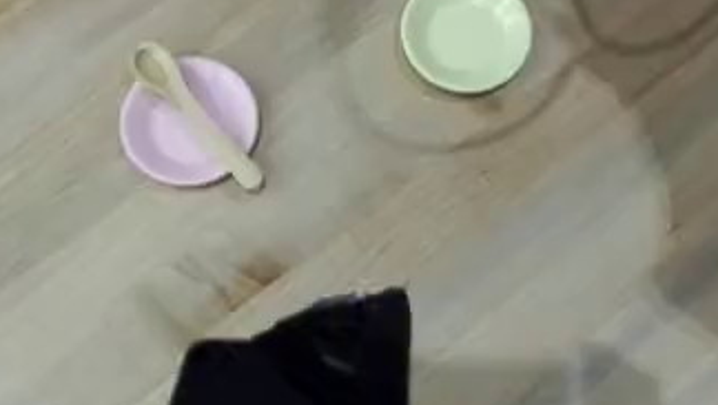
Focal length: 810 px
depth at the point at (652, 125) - 48.6 cm
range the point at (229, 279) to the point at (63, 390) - 10.8 cm
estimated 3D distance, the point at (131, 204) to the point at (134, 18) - 11.7 cm
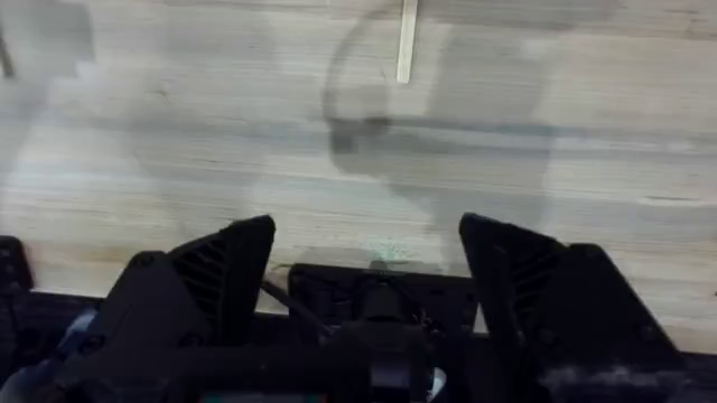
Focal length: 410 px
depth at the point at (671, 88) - 34.7 cm
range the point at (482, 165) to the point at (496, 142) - 2.4 cm
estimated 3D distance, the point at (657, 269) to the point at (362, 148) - 32.1 cm
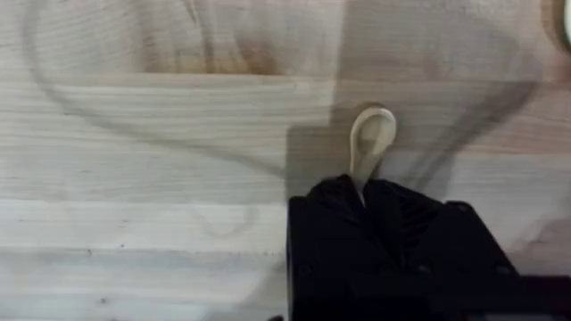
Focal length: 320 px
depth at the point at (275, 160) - 20.8 cm
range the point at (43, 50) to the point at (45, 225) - 13.1 cm
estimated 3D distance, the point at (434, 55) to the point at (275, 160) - 10.8 cm
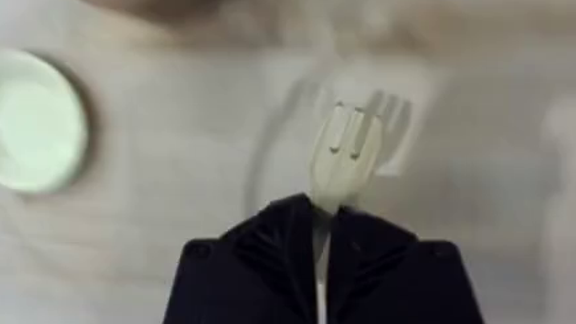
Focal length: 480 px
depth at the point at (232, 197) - 28.6 cm
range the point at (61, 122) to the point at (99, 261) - 8.8 cm
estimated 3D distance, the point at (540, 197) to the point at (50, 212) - 28.9 cm
